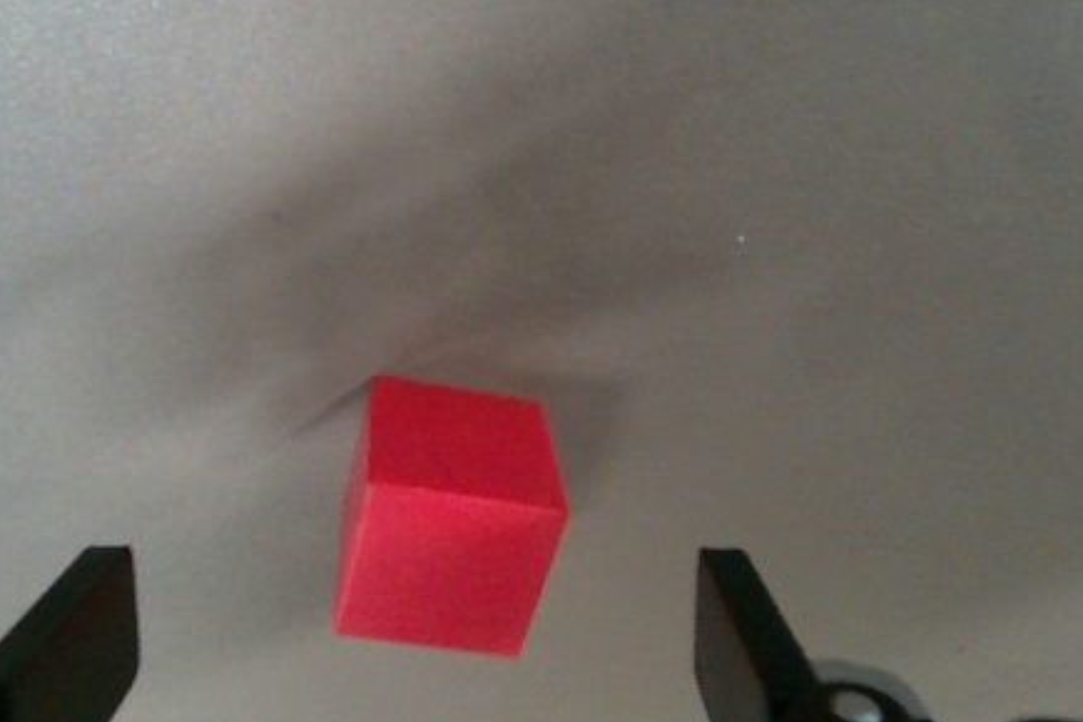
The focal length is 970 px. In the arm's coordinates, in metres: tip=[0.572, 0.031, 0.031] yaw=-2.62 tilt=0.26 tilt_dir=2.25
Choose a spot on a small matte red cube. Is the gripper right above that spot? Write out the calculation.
Small matte red cube: pixel (456, 509)
Where the gripper would land: (418, 591)
Error right in the picture ~ 0.007 m
Error up in the picture ~ 0.017 m
Picture right, in the arm's axes = (cos(yaw), sin(yaw)) = (cos(-2.62), sin(-2.62)) = (-0.867, -0.498)
Picture up, in the arm's axes = (-sin(yaw), cos(yaw)) = (0.498, -0.867)
Move = error right * picture right + error up * picture up = 0.007 * (-0.867, -0.498) + 0.017 * (0.498, -0.867) = (0.002, -0.018) m
Goal = tip + move = (0.572, 0.031) + (0.002, -0.018) = (0.574, 0.013) m
Distance to move = sqrt(0.002**2 + (-0.018)**2) = 0.018 m
Lined up (within 0.02 m)? 0.018 < 0.02, so yes
